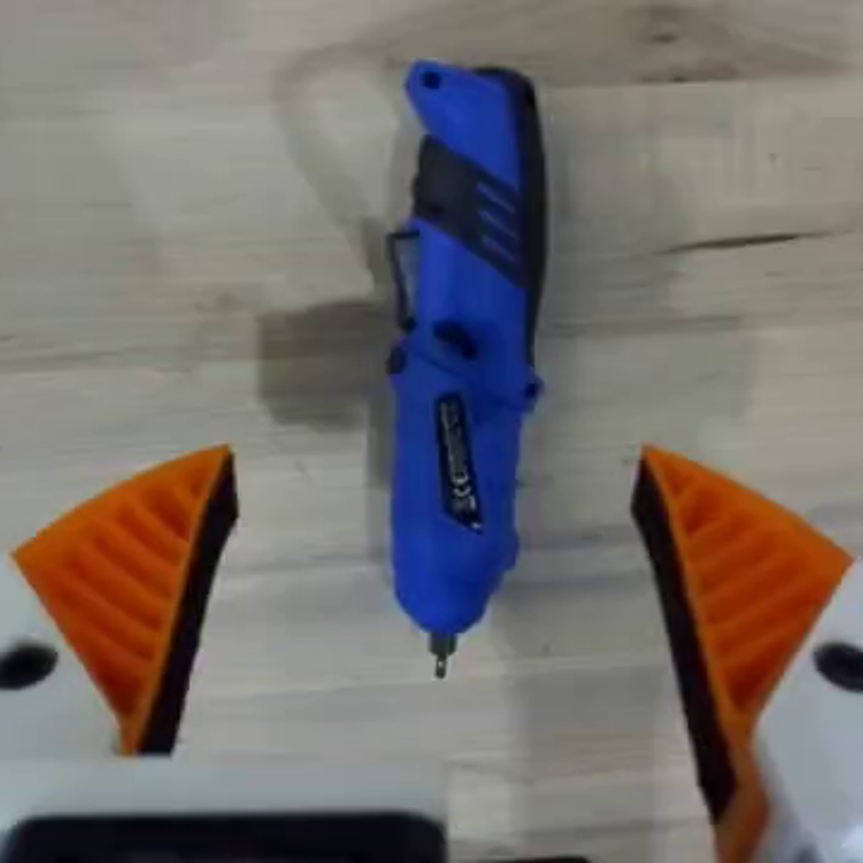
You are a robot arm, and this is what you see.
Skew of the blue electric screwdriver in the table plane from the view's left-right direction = 90 deg
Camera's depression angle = 72 deg
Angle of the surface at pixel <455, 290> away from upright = 73 deg
